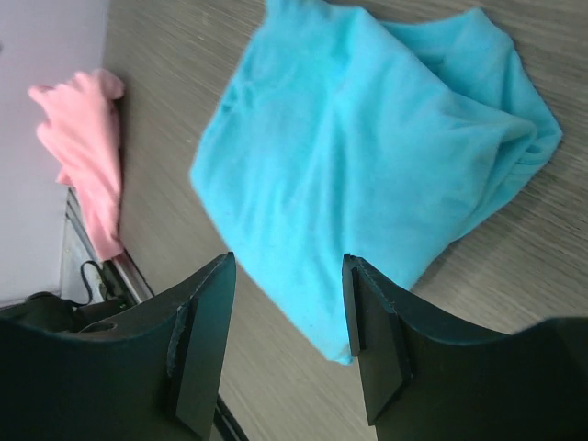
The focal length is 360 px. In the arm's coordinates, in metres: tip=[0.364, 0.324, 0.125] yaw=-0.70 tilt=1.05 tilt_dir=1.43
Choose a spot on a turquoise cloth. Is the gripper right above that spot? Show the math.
Turquoise cloth: pixel (364, 137)
Spot straight below the gripper: (369, 249)
Gap right in the picture ~ -0.005 m
Gap up in the picture ~ 0.061 m
Picture right, in the arm's axes = (cos(yaw), sin(yaw)) = (cos(-0.70), sin(-0.70)) = (0.765, -0.644)
Picture up, in the arm's axes = (-sin(yaw), cos(yaw)) = (0.644, 0.765)
Move = gap right * picture right + gap up * picture up = -0.005 * (0.765, -0.644) + 0.061 * (0.644, 0.765) = (0.035, 0.050) m
Goal = tip + move = (0.364, 0.324) + (0.035, 0.050) = (0.399, 0.374) m
Length of the move = sqrt(0.035**2 + 0.050**2) = 0.061 m
Lined up (within 0.02 m)? 0.061 >= 0.02, so no
